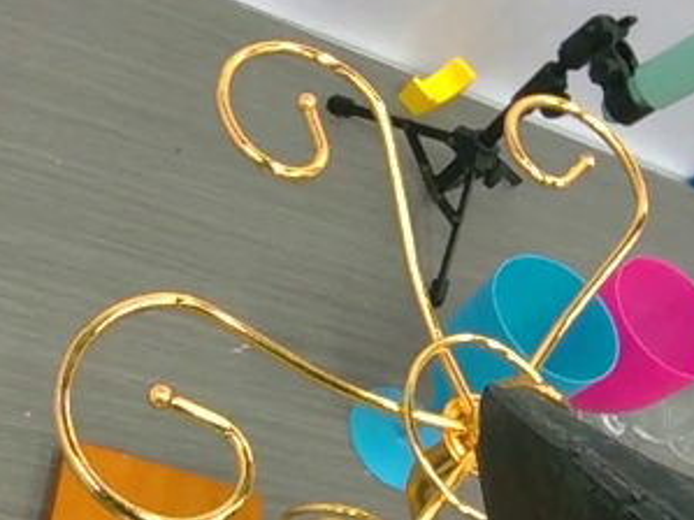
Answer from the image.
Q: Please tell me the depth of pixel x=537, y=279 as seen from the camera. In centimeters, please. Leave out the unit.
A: 61
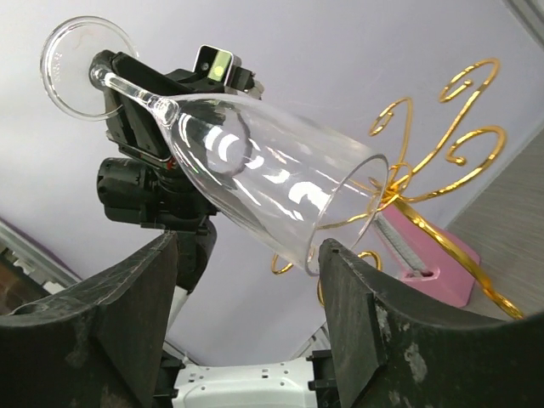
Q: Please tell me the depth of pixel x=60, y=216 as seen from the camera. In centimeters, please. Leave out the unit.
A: 70
